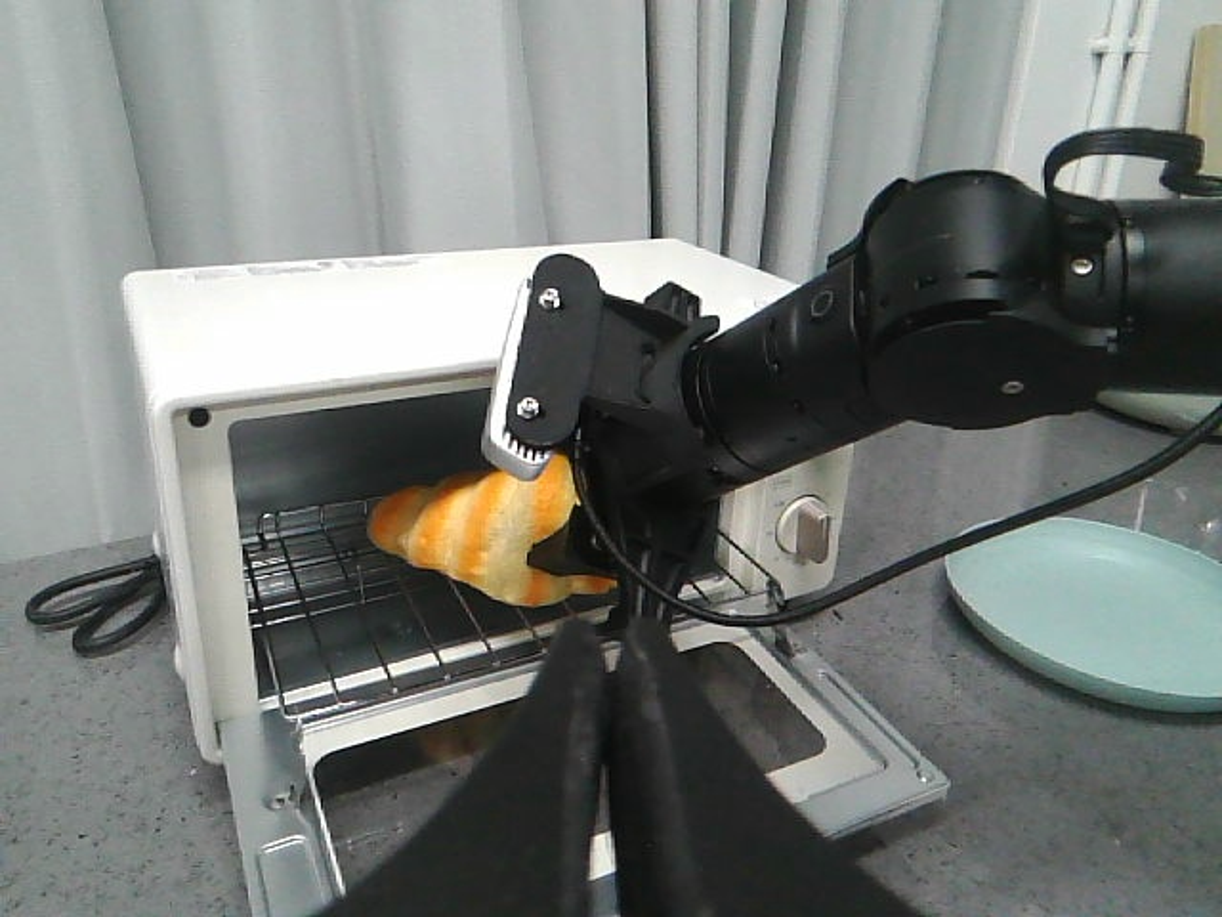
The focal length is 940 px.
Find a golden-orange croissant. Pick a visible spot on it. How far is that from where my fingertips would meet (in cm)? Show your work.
Where the fingertips would meet: pixel (608, 687), depth ≈ 11.6 cm
Golden-orange croissant: pixel (468, 526), depth ≈ 45.7 cm
Forward = object depth − fingertip depth = 45.7 − 11.6 = 34.1 cm
Right of the fingertips ≈ -6.9 cm
Down from the fingertips ≈ 1.9 cm
Straight-line distance = √(forward² + right² + down²) = √(34.1² + (-6.9)² + 1.9²) = 34.8 cm
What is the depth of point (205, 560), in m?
0.39
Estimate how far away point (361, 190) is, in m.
0.68
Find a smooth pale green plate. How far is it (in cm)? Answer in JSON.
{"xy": [1110, 610], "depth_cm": 60.9}
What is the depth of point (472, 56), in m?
0.65
